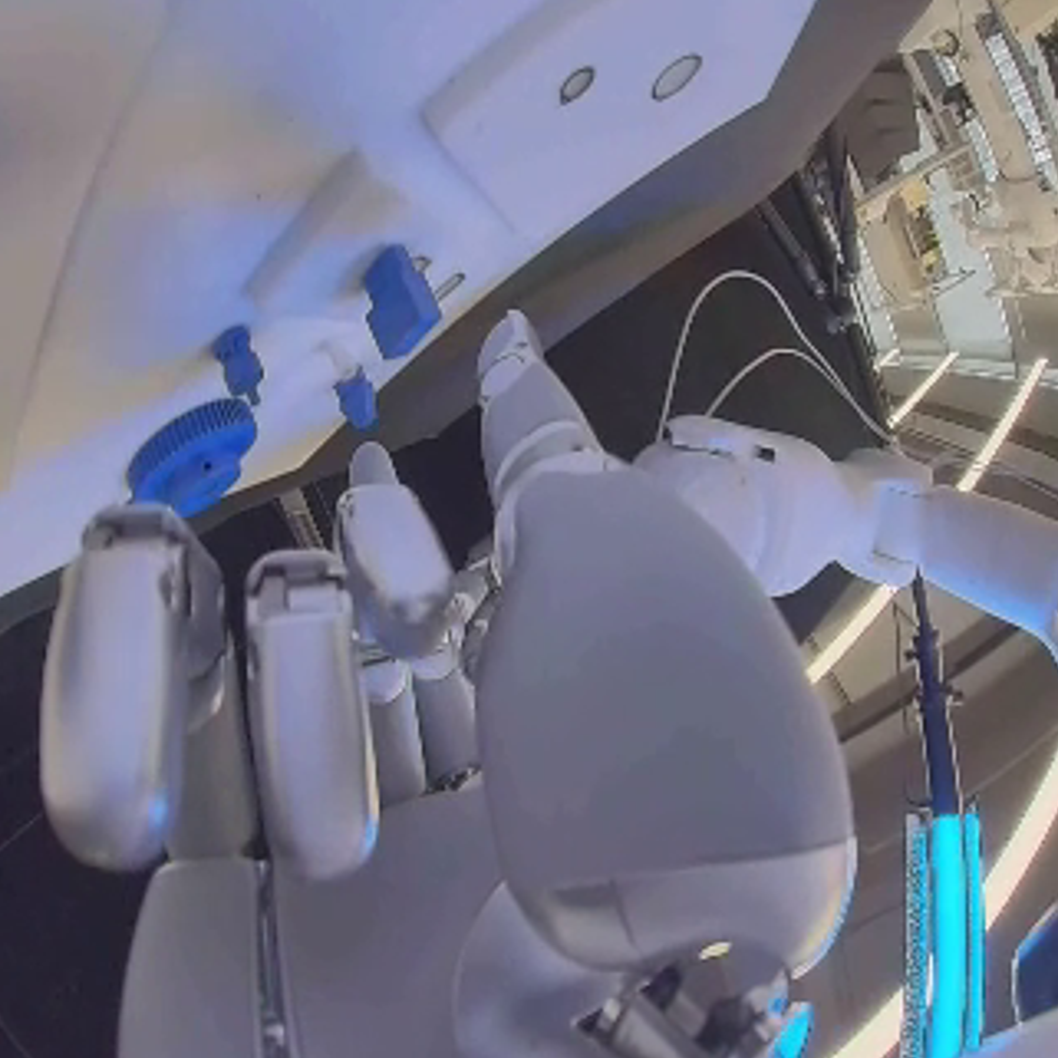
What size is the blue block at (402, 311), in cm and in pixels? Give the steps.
Actual span ≈ 3.0 cm
Edge pixels: (377, 261), (418, 343)
Span in the image = √((418 - 377)² + (343 - 261)²) = 92 px
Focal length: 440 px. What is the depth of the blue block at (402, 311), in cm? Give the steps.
Distance = focal length × actual span / span in the image = 440 × 3.0 / 92 = 14.3 cm
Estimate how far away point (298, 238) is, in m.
0.108
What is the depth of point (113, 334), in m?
0.084
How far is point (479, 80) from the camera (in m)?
0.092
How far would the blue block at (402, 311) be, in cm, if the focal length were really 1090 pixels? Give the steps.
Distance = focal length × actual span / span in the image = 1090 × 3.0 / 92 = 35.5 cm
